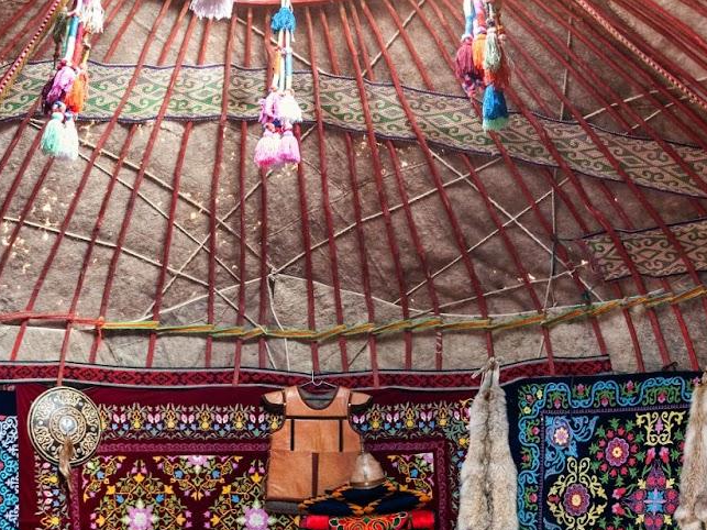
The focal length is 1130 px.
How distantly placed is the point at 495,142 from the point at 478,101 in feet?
1.61

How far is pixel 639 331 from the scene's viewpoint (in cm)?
640

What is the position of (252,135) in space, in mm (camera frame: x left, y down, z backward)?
(535, -666, -6001)

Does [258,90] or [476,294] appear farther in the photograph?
[476,294]

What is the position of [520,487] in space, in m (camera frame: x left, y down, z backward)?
(-0.96, 1.29, -6.48)

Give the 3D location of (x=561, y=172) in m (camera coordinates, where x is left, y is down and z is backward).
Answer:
(-1.03, -0.45, -5.77)

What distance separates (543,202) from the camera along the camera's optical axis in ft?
19.8

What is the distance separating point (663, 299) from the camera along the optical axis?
6.03 metres

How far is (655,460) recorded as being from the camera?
6070 mm

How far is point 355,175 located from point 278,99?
2100 mm

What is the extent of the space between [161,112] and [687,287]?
288 cm

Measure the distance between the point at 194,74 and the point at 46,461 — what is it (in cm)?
246

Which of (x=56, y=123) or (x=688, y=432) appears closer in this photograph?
(x=56, y=123)

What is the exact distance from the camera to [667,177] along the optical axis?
5.28m

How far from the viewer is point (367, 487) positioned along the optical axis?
20.9 feet

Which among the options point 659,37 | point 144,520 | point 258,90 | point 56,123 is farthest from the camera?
point 144,520

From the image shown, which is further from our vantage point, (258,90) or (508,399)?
(508,399)

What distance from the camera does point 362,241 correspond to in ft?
20.4

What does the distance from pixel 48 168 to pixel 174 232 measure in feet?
2.71

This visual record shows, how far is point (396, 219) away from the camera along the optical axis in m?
6.31

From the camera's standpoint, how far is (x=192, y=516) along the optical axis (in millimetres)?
6571

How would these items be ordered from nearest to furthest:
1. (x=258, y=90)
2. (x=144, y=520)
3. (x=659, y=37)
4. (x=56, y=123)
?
(x=56, y=123) → (x=659, y=37) → (x=258, y=90) → (x=144, y=520)

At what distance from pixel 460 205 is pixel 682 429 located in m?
1.67
